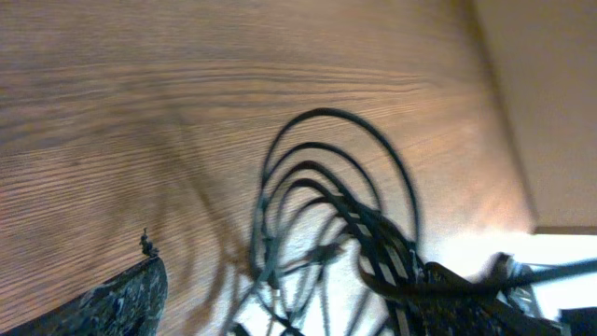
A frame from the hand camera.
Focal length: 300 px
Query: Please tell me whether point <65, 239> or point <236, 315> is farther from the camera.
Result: point <236, 315>
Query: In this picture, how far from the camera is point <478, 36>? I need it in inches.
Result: approximately 28.7 inches
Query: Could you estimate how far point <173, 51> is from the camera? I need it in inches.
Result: approximately 7.8 inches
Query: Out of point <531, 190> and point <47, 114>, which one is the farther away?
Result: point <531, 190>
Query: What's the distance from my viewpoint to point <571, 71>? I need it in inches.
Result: approximately 26.6 inches
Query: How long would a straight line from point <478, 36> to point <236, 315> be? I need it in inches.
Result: approximately 32.6 inches
